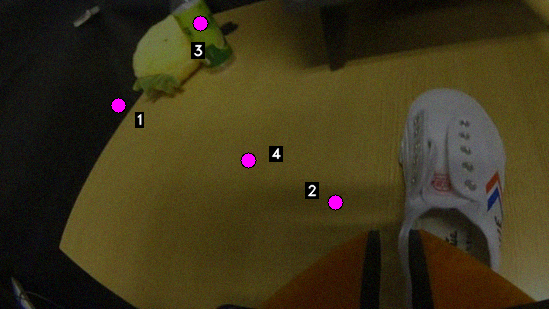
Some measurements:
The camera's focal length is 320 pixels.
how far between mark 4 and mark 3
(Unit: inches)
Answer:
11.2
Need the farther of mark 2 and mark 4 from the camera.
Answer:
mark 4
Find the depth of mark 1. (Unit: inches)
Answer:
37.6
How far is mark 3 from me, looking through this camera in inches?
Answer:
18.8
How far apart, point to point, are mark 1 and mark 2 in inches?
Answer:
35.9
